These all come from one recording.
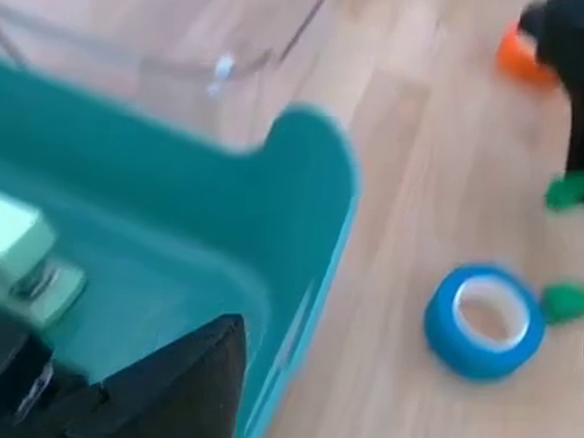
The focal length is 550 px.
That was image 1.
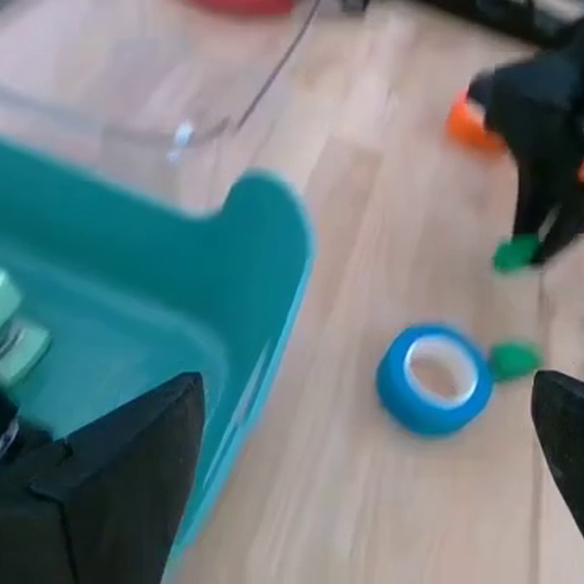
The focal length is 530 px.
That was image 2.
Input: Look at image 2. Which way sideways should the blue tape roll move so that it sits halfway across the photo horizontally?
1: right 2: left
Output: 2
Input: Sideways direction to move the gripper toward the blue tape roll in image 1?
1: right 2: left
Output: 1
